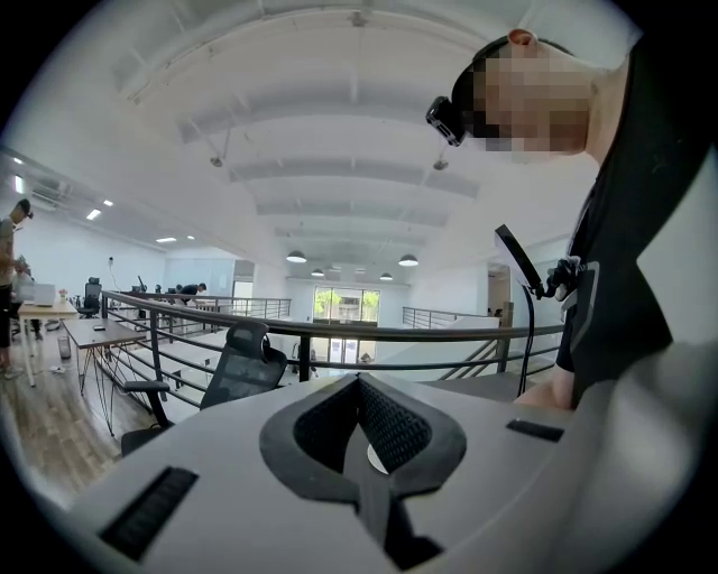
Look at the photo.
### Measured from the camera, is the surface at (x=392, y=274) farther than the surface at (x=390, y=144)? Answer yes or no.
Yes

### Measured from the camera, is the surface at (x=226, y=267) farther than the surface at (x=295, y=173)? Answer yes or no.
Yes

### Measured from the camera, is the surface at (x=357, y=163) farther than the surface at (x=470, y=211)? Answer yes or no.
No

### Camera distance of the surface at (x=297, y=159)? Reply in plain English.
Looks like 2.79 m.

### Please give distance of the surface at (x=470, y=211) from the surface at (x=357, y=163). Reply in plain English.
About 2.83 m apart.

